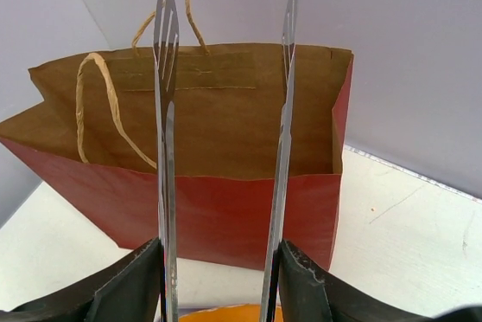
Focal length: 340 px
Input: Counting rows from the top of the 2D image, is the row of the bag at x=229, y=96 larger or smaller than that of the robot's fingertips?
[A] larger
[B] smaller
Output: B
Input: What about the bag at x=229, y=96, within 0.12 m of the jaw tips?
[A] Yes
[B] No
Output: B
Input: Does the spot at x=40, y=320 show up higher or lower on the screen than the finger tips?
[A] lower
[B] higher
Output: A
